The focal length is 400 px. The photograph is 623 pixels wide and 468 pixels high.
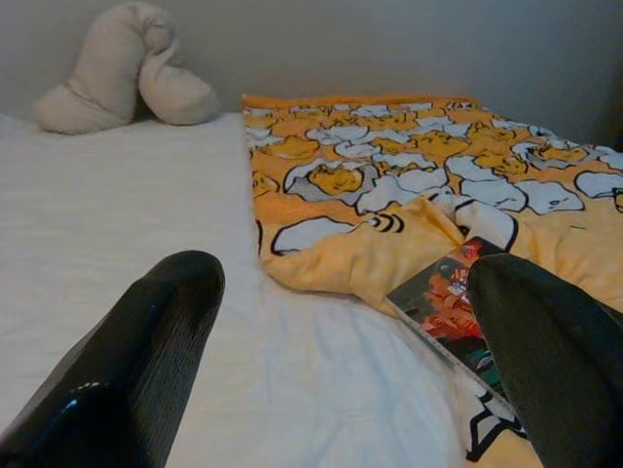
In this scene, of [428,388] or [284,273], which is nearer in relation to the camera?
[428,388]

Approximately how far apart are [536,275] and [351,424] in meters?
0.270

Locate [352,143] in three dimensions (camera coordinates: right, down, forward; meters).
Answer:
(0.083, -0.204, 0.897)

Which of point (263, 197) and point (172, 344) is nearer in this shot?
point (172, 344)

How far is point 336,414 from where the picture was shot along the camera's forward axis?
317mm

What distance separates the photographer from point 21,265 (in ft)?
1.604

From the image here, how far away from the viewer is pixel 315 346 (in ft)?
1.237

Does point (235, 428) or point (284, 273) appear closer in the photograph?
point (235, 428)

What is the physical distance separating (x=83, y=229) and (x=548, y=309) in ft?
2.076

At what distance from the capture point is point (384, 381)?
34.3cm

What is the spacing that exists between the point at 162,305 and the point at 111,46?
1.117 meters

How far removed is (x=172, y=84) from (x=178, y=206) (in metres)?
0.531

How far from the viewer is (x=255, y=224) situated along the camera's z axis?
0.583 metres

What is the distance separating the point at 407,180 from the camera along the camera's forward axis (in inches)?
27.96

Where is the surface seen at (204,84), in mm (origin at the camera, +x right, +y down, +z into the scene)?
(-304, -408, 1074)

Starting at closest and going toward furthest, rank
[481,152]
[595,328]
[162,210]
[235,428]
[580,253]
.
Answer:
[595,328], [235,428], [580,253], [162,210], [481,152]

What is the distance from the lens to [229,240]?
0.547 m

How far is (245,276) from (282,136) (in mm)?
551

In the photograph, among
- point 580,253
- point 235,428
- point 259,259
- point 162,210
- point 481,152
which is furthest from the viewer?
point 481,152

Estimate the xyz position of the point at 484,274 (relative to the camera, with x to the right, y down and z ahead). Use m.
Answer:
(0.040, 0.010, 0.095)

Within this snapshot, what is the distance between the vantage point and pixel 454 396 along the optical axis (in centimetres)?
32.5

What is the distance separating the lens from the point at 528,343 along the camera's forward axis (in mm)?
78

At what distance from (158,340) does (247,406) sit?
0.288 m
